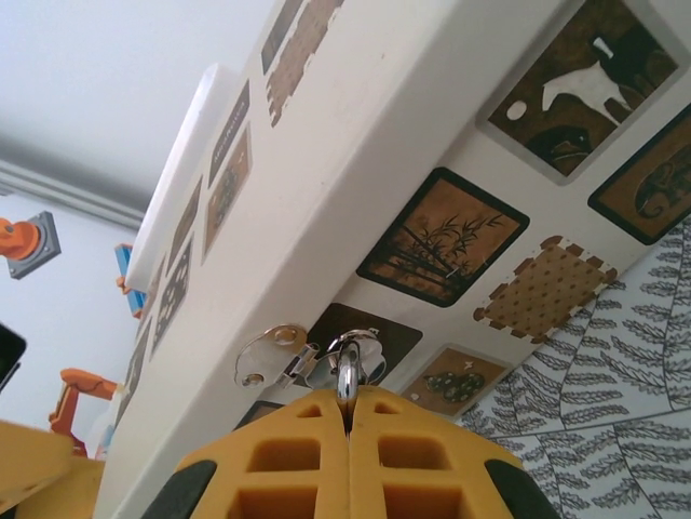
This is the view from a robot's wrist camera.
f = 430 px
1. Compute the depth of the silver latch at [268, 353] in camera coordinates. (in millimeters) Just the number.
93
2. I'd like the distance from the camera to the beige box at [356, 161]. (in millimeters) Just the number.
71
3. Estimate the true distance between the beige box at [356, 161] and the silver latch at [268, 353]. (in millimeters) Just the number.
46
